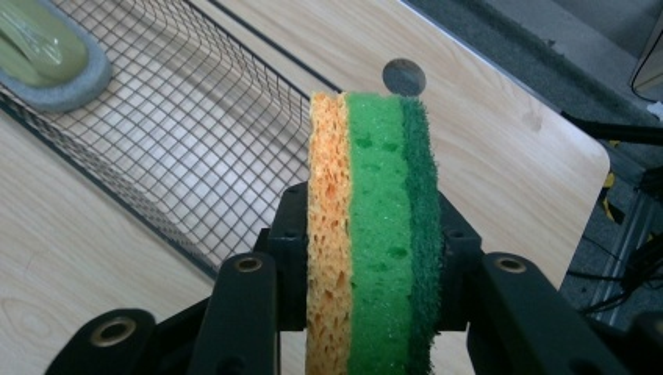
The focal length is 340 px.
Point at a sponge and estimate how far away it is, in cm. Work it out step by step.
Position in the image: (374, 207)
Edge pixels: (308, 233), (439, 234)
Span in the image = √((439 - 308)² + (234 - 233)²) = 131 px
Actual span ≈ 2.9 cm
Depth = focal length × actual span / span in the image = 340 × 2.9 / 131 = 7.5 cm
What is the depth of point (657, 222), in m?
1.142
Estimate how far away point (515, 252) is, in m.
0.334
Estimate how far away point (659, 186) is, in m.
1.147
